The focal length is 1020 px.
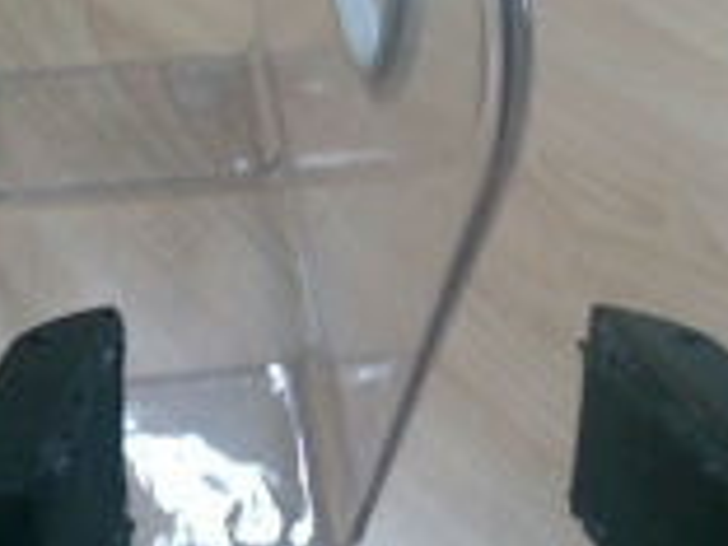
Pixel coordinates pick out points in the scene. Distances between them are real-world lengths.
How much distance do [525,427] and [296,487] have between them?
0.180ft

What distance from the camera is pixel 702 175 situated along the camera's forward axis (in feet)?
0.93

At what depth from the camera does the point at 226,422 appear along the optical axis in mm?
226

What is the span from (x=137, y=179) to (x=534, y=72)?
11.6 cm

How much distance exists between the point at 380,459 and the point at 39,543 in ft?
0.52

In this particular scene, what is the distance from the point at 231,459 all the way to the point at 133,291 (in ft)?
0.16

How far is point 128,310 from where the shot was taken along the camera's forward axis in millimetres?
238

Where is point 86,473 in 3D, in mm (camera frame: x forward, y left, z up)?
(76, 21, -15)

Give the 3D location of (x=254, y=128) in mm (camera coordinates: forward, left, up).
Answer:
(272, 30, 38)

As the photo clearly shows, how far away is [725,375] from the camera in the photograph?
0.09 metres

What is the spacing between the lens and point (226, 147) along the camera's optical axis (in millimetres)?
268

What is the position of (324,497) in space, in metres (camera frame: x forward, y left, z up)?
(0.220, 0.009, -0.049)

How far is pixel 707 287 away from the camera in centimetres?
26.2

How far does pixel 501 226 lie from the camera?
26.5 cm

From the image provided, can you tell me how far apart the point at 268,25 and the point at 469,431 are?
0.430 feet

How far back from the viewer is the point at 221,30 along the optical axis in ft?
0.95

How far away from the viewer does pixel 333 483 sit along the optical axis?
0.22 m
